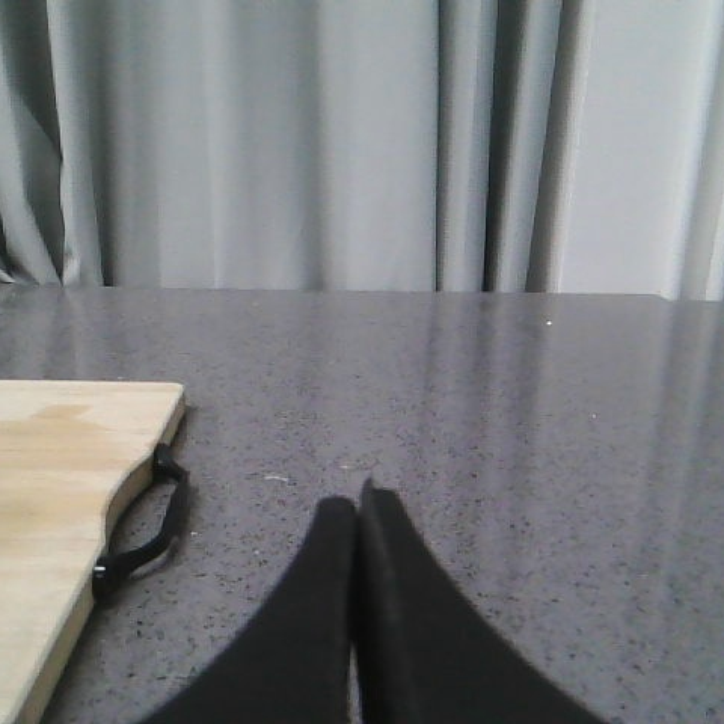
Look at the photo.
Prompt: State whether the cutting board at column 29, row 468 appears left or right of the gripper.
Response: left

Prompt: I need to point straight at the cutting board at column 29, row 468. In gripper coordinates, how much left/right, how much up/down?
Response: 15.1 cm left, 10.1 cm down

